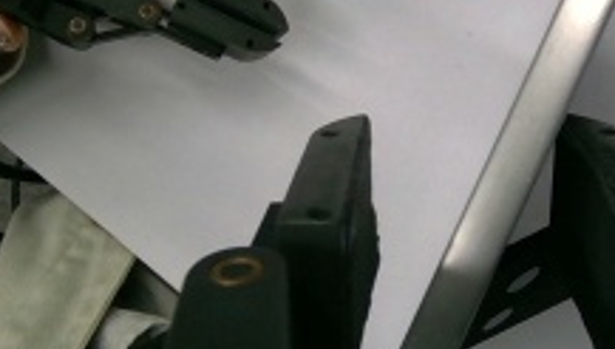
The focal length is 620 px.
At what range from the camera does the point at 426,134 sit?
0.240 m

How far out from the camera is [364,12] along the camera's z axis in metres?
0.258

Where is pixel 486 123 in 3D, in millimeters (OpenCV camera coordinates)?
(69, -19, 229)

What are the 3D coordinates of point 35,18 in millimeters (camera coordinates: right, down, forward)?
(-94, -56, 231)

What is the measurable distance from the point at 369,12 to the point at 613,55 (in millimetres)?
101

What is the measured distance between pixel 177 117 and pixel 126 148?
0.101 ft

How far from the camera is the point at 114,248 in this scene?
35.3 cm

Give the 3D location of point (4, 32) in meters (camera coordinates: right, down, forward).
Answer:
(-0.108, -0.052, 0.240)

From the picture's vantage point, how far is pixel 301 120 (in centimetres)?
26.7

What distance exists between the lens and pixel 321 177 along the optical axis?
0.084m

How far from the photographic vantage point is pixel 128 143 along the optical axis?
309 millimetres

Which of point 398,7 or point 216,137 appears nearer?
point 398,7

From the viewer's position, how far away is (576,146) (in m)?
0.084

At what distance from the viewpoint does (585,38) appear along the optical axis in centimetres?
7.3

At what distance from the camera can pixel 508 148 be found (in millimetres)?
66

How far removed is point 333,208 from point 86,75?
0.280m

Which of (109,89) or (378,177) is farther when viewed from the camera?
(109,89)

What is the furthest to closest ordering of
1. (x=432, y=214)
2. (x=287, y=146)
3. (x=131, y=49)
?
(x=131, y=49) > (x=287, y=146) > (x=432, y=214)

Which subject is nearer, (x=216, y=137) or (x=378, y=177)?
(x=378, y=177)

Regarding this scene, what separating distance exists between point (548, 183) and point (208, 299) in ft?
0.580

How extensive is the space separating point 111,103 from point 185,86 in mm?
43

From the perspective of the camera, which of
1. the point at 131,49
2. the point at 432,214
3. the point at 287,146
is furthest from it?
the point at 131,49

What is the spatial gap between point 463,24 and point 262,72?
0.304 ft
